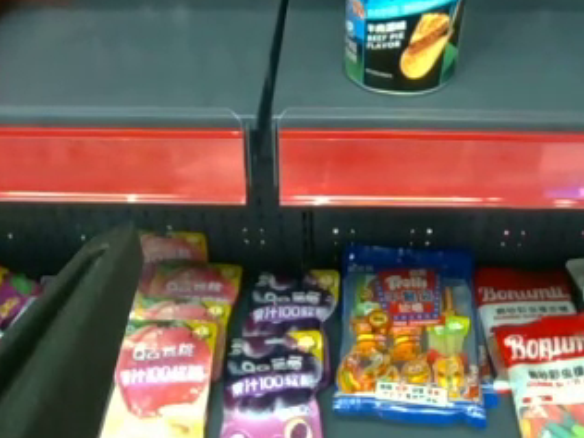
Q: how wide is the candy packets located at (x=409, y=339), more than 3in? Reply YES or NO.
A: YES
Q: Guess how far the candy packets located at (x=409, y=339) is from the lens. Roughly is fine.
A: About 26in
